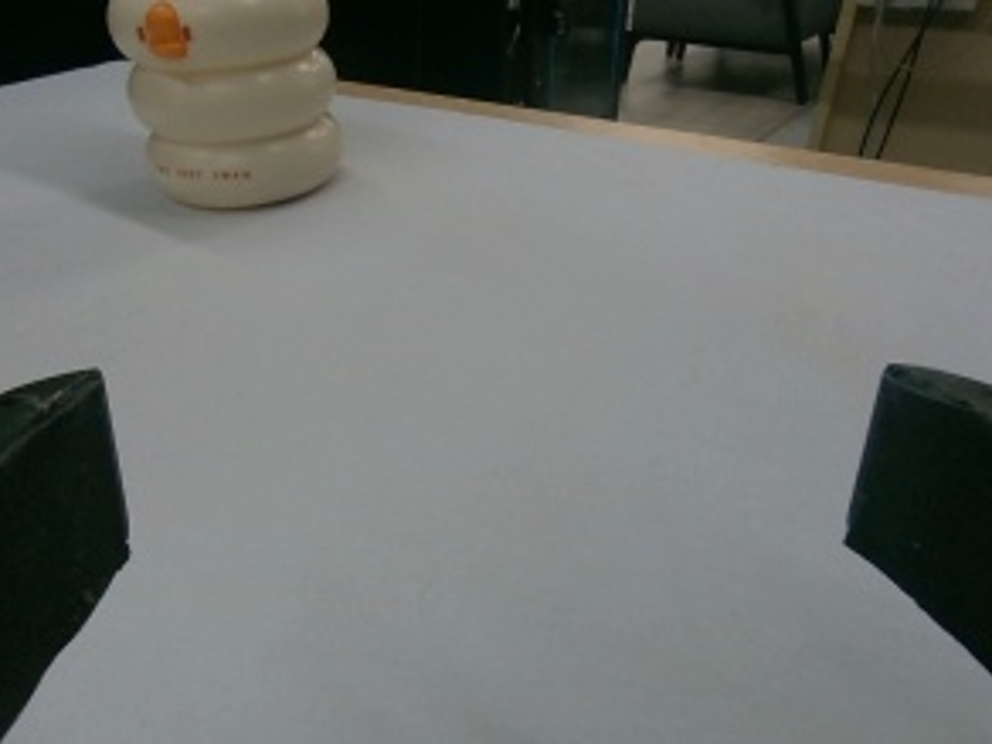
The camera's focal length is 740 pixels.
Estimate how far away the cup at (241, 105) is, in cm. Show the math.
Physical size ≈ 9.6 cm
Endpoints: (130, 105), (331, 105)
Apparent size = 331 − 130 = 201 px
Depth = focal length × physical size ÷ apparent size = 740 × 9.6 ÷ 201 = 35.3 cm
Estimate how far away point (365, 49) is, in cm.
130.0
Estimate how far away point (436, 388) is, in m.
0.240
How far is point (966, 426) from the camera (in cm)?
7.7
